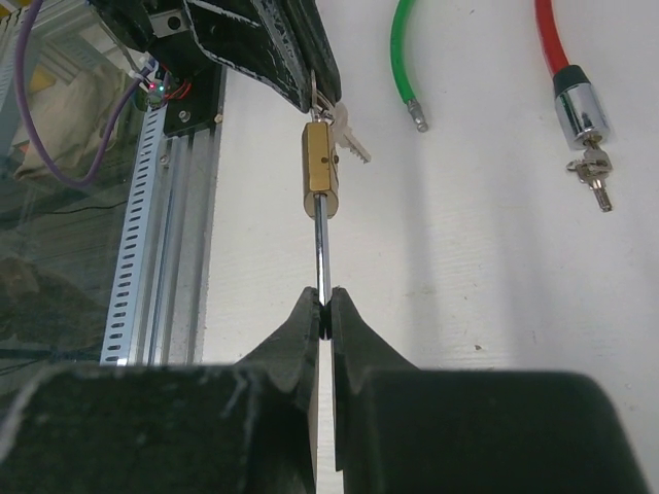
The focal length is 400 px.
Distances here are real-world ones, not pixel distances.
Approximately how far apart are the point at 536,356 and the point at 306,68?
22.7 cm

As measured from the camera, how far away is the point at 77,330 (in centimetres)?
54.1

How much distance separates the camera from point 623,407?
235mm

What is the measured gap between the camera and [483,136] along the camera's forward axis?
1.060ft

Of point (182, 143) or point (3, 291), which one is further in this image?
point (3, 291)

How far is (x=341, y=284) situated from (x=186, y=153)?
255mm

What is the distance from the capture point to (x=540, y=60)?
327mm

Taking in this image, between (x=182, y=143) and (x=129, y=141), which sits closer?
(x=182, y=143)

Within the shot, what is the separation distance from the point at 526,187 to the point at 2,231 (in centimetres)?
82.9

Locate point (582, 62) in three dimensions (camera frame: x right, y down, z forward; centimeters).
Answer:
(19.8, -14.8, 31.2)

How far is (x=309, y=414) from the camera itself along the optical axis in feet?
0.168

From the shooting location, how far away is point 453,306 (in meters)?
0.289

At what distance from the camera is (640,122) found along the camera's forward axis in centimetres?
28.2

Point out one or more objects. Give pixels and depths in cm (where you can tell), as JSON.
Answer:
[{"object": "red cable", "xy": [550, 36]}, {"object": "shackle", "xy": [322, 242], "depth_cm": 14.0}, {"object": "green cable", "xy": [400, 51]}]

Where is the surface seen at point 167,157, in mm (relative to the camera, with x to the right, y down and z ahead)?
(-190, -107, 462)

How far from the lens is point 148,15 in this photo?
389 mm

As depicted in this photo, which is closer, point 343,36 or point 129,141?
point 343,36

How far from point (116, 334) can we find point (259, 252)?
17.8cm
